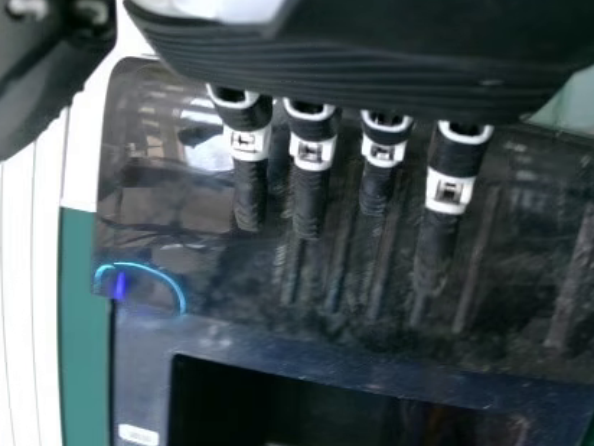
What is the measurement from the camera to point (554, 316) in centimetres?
19.1

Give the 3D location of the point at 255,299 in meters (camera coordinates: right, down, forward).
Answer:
(-0.016, 0.029, 0.208)

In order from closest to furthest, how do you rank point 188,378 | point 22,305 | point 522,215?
point 522,215
point 188,378
point 22,305

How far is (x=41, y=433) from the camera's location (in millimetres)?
735

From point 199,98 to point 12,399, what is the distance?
723mm

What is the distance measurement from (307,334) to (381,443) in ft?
1.29

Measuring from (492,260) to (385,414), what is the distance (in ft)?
1.29

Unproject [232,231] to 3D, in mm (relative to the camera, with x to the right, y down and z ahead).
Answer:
(-24, 3, 204)

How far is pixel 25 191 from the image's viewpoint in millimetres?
658

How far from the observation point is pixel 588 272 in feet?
0.61

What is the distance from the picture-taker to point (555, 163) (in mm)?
182

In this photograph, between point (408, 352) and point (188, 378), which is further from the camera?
point (188, 378)

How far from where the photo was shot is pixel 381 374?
9.23 inches

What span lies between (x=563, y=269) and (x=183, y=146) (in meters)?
0.15

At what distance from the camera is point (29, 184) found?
65.6 cm

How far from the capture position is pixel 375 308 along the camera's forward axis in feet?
0.66

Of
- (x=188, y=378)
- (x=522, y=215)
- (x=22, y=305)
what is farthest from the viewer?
(x=22, y=305)

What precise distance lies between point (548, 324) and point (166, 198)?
0.511 ft

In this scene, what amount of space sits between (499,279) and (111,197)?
0.15 metres

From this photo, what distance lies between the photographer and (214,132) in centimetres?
19.7

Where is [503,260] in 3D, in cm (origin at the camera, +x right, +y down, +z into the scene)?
(7.7, 1.4, 19.0)

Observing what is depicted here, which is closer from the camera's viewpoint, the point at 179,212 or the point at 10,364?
the point at 179,212
